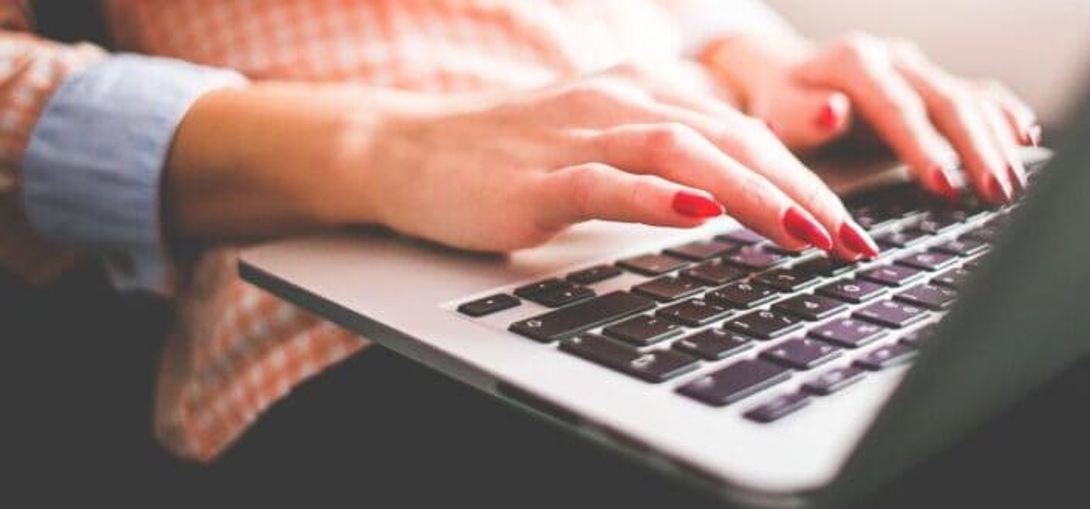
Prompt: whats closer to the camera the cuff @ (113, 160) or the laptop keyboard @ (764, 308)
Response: laptop keyboard

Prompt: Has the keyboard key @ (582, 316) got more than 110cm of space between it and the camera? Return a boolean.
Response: false

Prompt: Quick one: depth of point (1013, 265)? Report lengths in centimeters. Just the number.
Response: 36.6

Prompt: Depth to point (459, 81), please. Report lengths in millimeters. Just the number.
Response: 667

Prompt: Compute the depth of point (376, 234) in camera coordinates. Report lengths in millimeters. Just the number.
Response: 585

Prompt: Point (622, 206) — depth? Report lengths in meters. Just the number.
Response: 0.518

